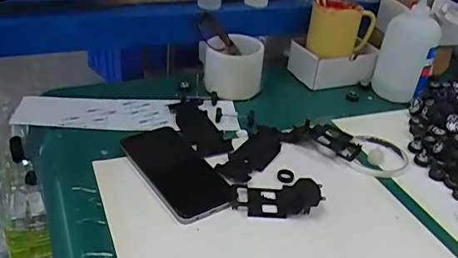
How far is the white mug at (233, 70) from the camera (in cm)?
71.7
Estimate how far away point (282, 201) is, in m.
0.504
